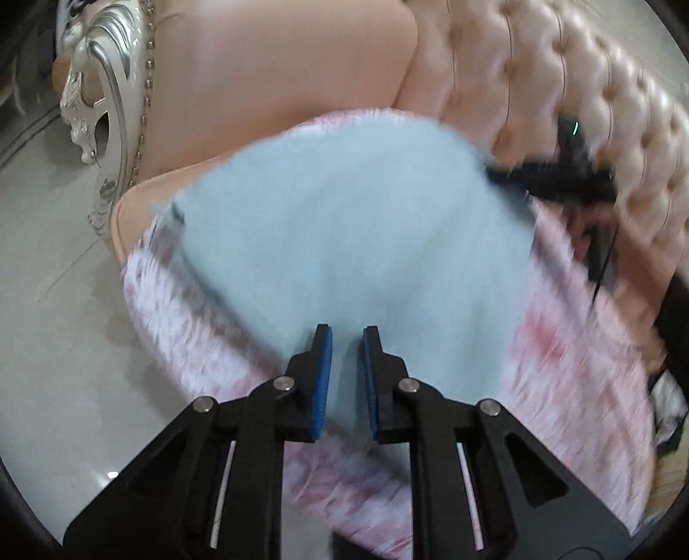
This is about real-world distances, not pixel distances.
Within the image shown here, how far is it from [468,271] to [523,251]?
0.309 ft

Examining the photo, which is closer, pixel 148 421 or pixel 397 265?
pixel 397 265

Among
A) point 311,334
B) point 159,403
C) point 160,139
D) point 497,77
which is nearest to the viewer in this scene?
point 311,334

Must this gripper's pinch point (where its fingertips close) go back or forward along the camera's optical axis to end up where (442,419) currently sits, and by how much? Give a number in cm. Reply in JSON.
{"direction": "back", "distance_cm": 6.4}

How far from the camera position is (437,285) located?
175 mm

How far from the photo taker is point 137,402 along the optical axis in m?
0.405

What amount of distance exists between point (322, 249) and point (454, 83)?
44.0 centimetres

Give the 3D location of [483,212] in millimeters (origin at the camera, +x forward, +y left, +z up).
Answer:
(229, -134, 60)

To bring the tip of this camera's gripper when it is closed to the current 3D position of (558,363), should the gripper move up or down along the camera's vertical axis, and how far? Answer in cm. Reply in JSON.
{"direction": "down", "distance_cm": 4.3}

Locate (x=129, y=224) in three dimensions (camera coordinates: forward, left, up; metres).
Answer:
(0.176, 0.190, 0.045)

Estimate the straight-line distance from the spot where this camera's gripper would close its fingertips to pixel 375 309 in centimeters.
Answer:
3.3

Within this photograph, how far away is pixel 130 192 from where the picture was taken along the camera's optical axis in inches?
7.52

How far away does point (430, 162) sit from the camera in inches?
9.24

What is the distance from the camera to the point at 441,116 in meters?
0.417

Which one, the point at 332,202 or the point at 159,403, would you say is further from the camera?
the point at 159,403

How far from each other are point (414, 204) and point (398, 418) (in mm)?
169

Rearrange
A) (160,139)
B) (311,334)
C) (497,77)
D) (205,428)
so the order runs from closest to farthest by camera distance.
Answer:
1. (205,428)
2. (311,334)
3. (160,139)
4. (497,77)

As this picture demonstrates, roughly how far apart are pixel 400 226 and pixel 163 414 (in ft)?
1.965

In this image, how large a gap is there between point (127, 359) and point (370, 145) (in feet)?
2.165

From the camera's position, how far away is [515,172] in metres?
0.249

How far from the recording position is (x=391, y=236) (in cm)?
18.3

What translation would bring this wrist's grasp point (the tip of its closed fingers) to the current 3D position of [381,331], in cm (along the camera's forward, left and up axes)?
(1.8, -2.1, 0.3)

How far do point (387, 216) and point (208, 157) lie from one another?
0.705 ft

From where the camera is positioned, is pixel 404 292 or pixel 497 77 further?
pixel 497 77

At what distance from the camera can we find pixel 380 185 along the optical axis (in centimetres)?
20.1

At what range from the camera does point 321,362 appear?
10.0 centimetres

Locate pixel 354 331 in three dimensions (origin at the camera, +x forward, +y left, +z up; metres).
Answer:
(0.144, -0.005, -0.031)
